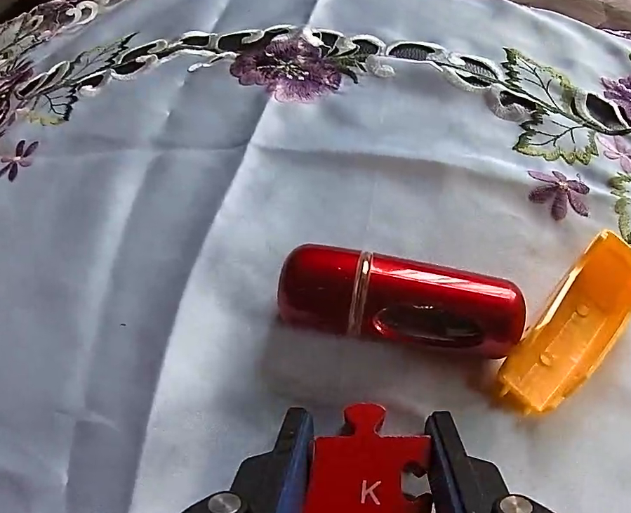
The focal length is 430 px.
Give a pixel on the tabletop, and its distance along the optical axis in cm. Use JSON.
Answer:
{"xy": [101, 256], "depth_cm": 15.1}

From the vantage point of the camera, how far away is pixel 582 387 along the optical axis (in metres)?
0.116

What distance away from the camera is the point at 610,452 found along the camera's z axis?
10.3 centimetres

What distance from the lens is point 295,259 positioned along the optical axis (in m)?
0.122

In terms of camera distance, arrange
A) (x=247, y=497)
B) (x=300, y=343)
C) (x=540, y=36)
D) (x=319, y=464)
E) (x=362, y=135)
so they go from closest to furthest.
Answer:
(x=247, y=497)
(x=319, y=464)
(x=300, y=343)
(x=362, y=135)
(x=540, y=36)

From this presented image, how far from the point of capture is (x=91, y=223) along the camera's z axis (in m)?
0.160

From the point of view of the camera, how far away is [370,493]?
0.300ft

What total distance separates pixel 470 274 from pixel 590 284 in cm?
5.0

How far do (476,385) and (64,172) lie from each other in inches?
7.65

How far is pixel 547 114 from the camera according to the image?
182 millimetres

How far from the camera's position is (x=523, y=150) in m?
0.170

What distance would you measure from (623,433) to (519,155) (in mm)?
120

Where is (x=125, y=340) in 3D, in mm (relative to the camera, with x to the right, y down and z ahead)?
(-64, 26, 132)

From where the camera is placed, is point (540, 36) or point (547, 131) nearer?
point (547, 131)

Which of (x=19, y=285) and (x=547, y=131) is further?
(x=547, y=131)

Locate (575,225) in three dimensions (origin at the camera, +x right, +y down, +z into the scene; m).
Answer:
(0.102, -0.015, 0.148)

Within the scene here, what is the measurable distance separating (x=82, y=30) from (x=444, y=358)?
1.120ft

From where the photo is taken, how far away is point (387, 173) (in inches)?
6.48
